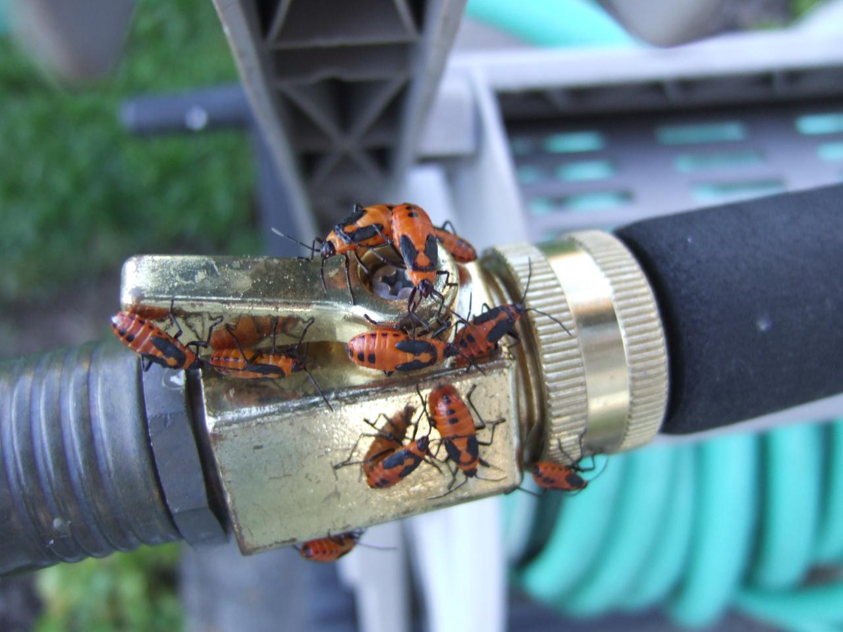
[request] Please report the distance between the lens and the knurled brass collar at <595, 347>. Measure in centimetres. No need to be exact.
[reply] About 18 cm.
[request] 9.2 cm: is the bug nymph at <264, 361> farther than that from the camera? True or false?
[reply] True.
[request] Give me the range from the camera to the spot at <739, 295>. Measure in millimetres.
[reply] It's about 178 mm away.
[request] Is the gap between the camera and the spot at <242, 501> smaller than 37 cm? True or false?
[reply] True.
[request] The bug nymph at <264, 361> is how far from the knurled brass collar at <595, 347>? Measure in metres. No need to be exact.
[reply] I get 0.05 m.
